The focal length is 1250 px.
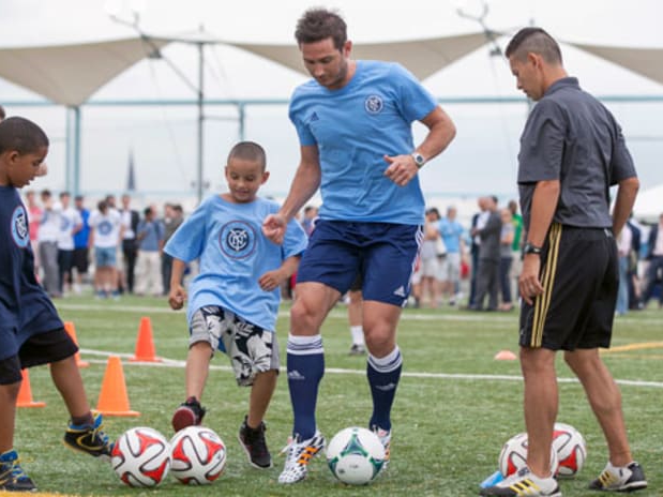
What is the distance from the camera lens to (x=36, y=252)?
2528cm

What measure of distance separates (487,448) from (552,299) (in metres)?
1.78

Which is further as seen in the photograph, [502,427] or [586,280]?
[502,427]

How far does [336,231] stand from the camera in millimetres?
6118

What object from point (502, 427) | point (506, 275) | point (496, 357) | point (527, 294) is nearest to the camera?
point (527, 294)

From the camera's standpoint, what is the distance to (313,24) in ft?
19.3

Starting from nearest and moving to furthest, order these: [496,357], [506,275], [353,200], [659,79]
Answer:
[353,200], [496,357], [506,275], [659,79]

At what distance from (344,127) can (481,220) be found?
1721 centimetres

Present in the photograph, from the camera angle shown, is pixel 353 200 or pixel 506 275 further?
pixel 506 275

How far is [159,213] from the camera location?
3041 centimetres

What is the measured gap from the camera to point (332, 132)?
6.10m

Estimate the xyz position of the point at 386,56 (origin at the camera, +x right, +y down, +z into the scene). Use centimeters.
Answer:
(142, -499, 3252)

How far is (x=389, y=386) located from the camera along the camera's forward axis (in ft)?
20.4

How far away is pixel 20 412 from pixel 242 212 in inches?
94.5

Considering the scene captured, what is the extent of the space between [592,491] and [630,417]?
8.67ft

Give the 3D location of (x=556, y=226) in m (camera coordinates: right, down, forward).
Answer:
(0.94, -0.09, 5.22)

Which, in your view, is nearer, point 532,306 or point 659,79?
point 532,306

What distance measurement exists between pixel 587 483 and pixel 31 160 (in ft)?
9.48

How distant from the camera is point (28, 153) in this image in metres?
5.43

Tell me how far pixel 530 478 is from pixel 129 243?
23.8 meters

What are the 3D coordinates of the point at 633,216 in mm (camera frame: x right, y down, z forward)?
(6556, -686, 27281)

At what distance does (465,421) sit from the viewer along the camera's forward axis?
306 inches

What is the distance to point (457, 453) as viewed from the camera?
6524 mm
